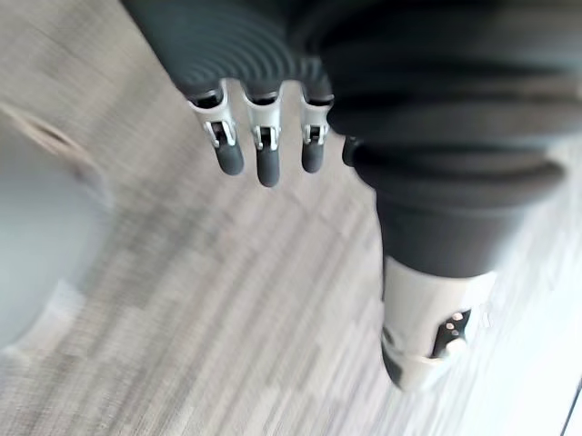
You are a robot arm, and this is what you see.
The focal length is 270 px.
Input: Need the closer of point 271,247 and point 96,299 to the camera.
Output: point 96,299
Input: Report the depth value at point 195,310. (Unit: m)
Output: 0.60
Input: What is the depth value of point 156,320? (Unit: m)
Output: 0.56
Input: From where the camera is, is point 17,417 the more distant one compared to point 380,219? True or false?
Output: true
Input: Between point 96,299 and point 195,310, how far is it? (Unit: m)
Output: 0.18
